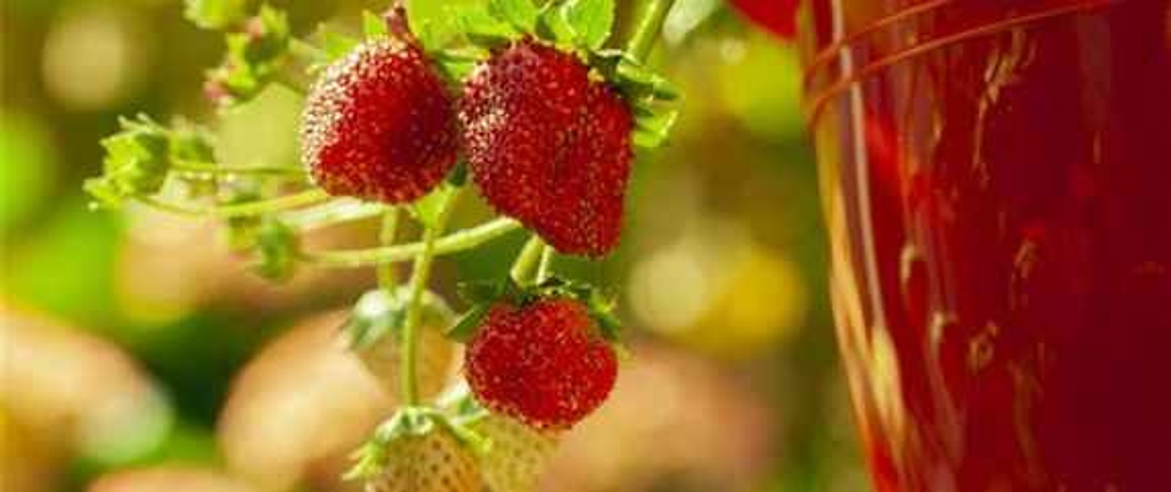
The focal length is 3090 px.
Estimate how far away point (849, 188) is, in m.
0.485
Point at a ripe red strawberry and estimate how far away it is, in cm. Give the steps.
Pixel: (549, 145)
Edge pixels: (500, 47), (602, 254)
Apparent span = sqrt((602 - 500)^2 + (254 - 47)^2) = 231 px
True span: about 3.5 cm
Depth = focal length * true span / apparent span = 3090 * 3.5 / 231 = 46.8 cm
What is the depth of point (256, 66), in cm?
53.3
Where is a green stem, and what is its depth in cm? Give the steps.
Pixel: (421, 290)
Edge pixels: (406, 405), (449, 188)
Apparent span = sqrt((449 - 406)^2 + (405 - 188)^2) = 221 px
True span: about 3.7 cm
Depth = focal length * true span / apparent span = 3090 * 3.7 / 221 = 51.7 cm
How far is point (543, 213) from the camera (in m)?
0.467
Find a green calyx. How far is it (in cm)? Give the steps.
Pixel: (535, 294)
Edge pixels: (460, 294), (613, 309)
Apparent span = sqrt((613 - 460)^2 + (309 - 294)^2) = 154 px
True span: about 2.4 cm
Depth = focal length * true span / apparent span = 3090 * 2.4 / 154 = 48.2 cm
